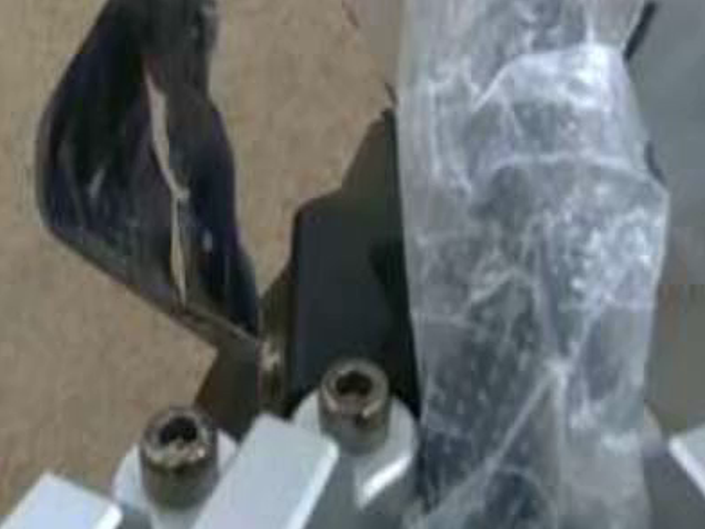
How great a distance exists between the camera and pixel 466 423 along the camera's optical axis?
0.322ft

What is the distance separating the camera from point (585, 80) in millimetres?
99

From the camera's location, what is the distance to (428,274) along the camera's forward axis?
0.333 feet

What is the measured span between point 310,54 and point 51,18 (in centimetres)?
15.3

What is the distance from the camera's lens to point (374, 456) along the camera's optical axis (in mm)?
99

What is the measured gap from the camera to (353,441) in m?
0.100

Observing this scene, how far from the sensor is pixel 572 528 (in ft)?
0.305

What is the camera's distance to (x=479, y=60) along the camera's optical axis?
0.332 feet

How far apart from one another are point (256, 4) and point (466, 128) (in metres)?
0.456

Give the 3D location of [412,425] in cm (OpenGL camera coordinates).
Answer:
(0.7, -1.4, -10.2)

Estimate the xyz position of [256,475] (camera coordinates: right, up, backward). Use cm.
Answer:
(-0.9, -1.6, -8.8)

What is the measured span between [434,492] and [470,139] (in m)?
0.030

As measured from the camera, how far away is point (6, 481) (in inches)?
16.44

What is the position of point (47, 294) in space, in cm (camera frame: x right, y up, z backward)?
(-15.5, -1.1, -45.3)

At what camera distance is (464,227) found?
99 mm
